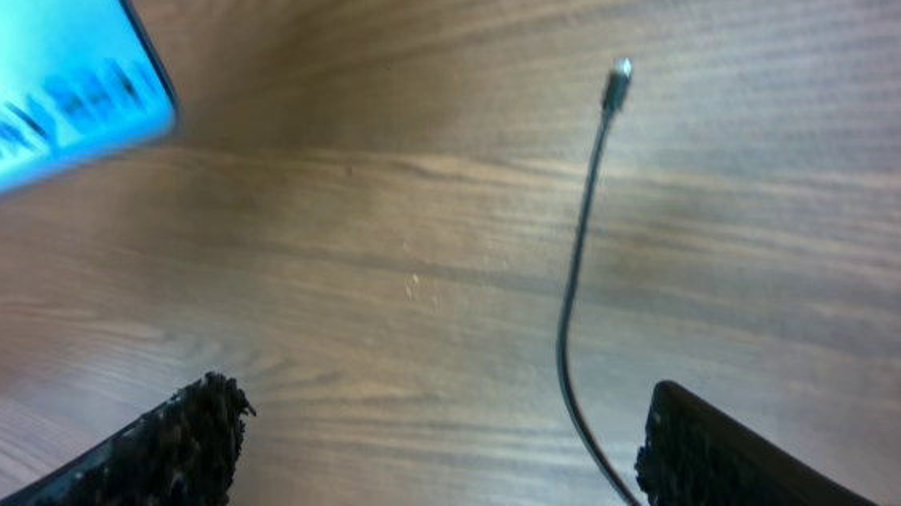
fingertips to the phone ... Left 10.0 cm; up 4.6 cm; forward 6.0 cm
